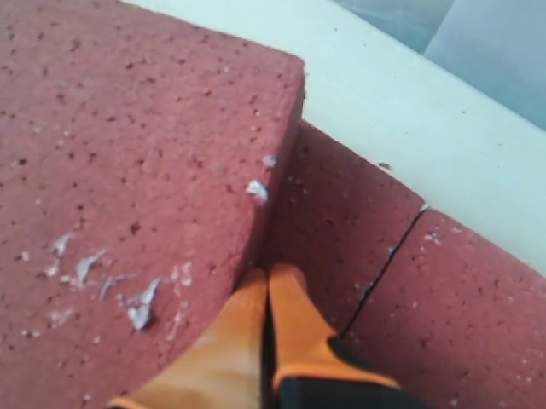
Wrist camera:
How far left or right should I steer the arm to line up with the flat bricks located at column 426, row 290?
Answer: 0.06m right.
